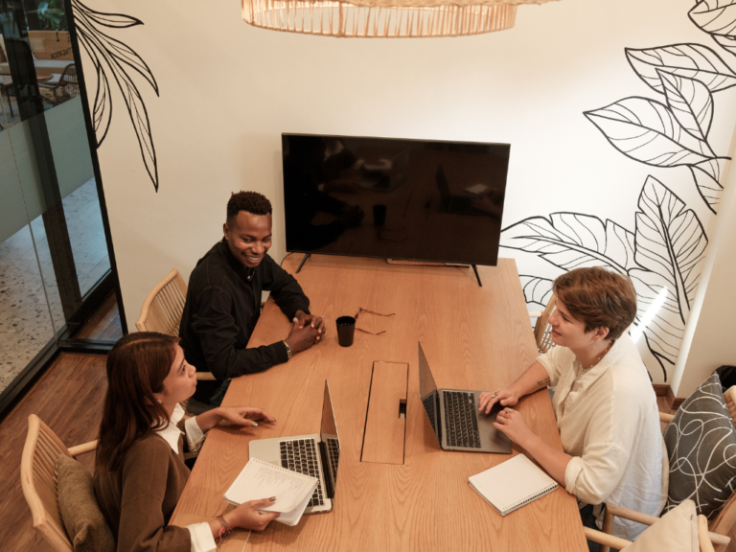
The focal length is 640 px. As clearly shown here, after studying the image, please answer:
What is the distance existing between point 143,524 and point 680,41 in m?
2.80

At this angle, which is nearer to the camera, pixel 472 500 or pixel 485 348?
pixel 472 500

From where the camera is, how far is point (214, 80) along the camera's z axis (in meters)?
3.00

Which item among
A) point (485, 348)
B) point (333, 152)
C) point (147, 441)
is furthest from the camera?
point (333, 152)

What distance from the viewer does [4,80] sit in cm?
311

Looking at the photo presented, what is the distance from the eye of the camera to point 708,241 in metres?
3.12

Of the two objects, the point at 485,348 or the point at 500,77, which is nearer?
the point at 485,348

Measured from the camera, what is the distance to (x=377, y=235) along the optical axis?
2.99 meters

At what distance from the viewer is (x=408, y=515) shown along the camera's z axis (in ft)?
5.41

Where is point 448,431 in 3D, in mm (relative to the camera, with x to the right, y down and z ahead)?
(243, 473, 1933)

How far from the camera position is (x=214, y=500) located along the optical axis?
1.67 metres

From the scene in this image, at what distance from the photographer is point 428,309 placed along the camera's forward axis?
2.66 metres

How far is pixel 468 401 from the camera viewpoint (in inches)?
81.3

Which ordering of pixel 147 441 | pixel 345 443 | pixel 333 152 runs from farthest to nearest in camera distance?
pixel 333 152 → pixel 345 443 → pixel 147 441

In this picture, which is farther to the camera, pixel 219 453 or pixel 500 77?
pixel 500 77

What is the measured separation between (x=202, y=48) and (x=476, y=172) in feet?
4.57

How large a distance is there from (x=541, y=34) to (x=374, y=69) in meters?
0.76

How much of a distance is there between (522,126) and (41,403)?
2.85 metres

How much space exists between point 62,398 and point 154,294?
4.34 feet

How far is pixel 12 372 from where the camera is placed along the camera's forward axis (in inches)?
134

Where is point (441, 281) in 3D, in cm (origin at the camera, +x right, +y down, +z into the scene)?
(34, 2, 291)

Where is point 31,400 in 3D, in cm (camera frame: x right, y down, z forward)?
(-181, 67, 339)

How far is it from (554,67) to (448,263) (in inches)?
39.2
